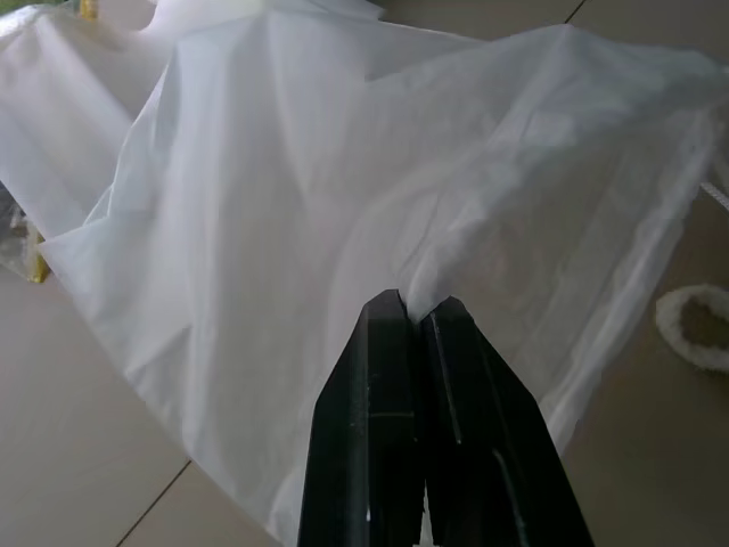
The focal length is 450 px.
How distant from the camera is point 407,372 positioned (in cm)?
6.7

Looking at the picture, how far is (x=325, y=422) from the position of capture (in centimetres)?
6.4

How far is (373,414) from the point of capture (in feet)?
0.197

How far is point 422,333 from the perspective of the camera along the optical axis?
7.9 centimetres

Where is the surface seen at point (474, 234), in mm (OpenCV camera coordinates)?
(21, -8, 86)

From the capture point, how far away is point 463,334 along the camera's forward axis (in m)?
0.074

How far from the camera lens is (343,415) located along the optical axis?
0.205 feet

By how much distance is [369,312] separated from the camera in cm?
7.9

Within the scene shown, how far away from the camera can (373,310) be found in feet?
0.262

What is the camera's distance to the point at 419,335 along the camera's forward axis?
0.080 meters
